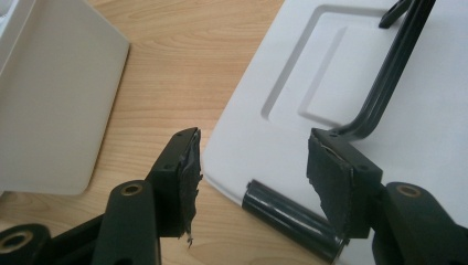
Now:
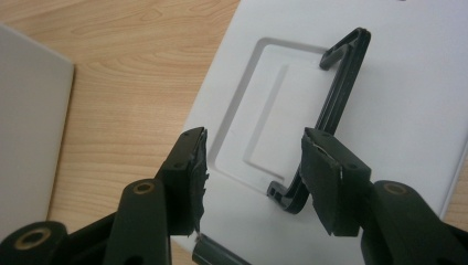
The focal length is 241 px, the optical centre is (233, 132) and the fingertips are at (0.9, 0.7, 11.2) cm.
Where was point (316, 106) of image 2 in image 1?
[376, 62]
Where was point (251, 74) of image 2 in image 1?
[307, 38]
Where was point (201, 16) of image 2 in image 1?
out of view
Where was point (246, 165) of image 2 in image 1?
[301, 117]
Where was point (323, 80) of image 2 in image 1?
[384, 37]
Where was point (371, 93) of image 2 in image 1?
[438, 45]
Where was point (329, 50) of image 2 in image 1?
[390, 9]
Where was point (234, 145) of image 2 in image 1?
[289, 100]
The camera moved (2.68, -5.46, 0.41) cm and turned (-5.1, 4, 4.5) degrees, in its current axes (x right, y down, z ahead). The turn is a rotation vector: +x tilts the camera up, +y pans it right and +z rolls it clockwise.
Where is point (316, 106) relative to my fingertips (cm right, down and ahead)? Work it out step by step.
Same point in image 1: (376, 62)
Lens distortion: small
Without the rotation = (376, 62) rotated by (5.1, -4, -4.5) degrees = (352, 31)
Disparity in y = 31 - 106 = -75 px
Pixels from centre = 31 - 132 = -101 px
Depth = (focal length * move down - pixels from centre * move ahead) / disparity = (241 * (-5.46) - (-101) * 0.41) / (-75) = (-1315.86 - (-41.41)) / (-75) = -1274.45 / (-75) = 17.0 cm
Right of the camera = (x - centre x) * depth / focal length = (316 - 233) * 17.0 / 241 = 5.9 cm
Down from the camera = (y - centre y) * depth / focal length = (106 - 132) * 17.0 / 241 = -1.8 cm
From the fingertips = (right, down, depth) - fingertips = (5.9, -1.8, 17.0) - (0.9, 0.7, 11.2) = (5.0, -2.5, 5.8) cm
Between the fingers? no
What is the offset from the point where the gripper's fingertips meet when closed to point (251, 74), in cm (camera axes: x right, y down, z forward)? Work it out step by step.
Same point in image 1: (307, 38)
Lens distortion: small
Without the rotation = (307, 38) rotated by (5.1, -4, -4.5) degrees = (283, 9)
Disparity in y = 9 - 74 = -65 px
Pixels from centre = 9 - 132 = -123 px
Depth = (focal length * move down - pixels from centre * move ahead) / disparity = (241 * (-5.46) - (-123) * 0.41) / (-65) = (-1315.86 - (-50.43)) / (-65) = -1265.43 / (-65) = 19.5 cm
Right of the camera = (x - centre x) * depth / focal length = (251 - 233) * 19.5 / 241 = 1.5 cm
Down from the camera = (y - centre y) * depth / focal length = (74 - 132) * 19.5 / 241 = -4.7 cm
From the fingertips = (right, down, depth) - fingertips = (1.5, -4.7, 19.5) - (0.9, 0.7, 11.2) = (0.6, -5.4, 8.3) cm
Between the fingers? no
